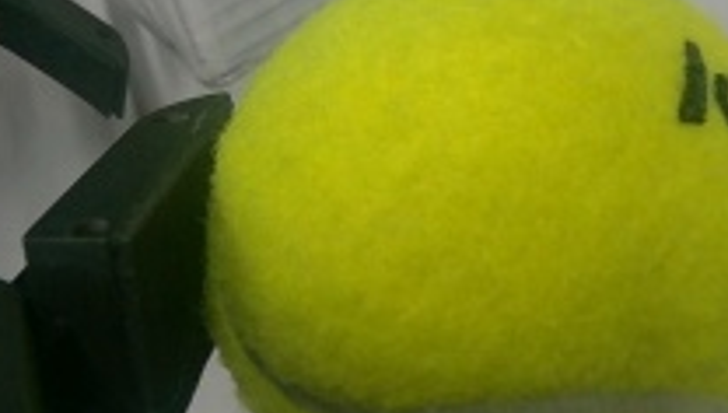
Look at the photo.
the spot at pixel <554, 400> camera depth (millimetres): 62
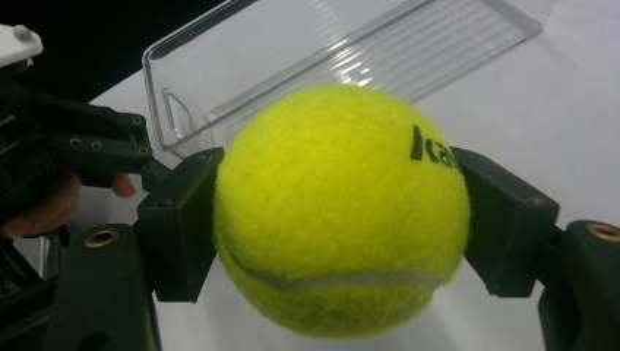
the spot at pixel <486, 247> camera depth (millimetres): 81
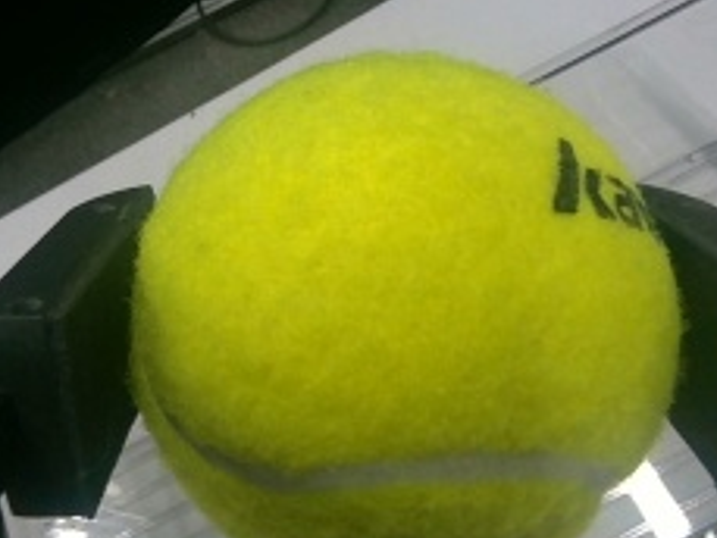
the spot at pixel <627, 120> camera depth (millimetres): 234
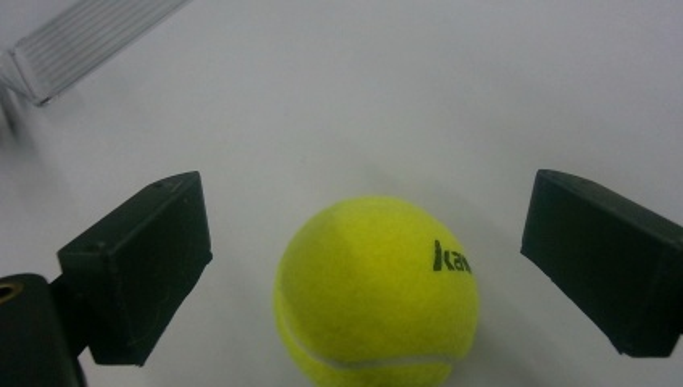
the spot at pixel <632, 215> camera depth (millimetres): 67
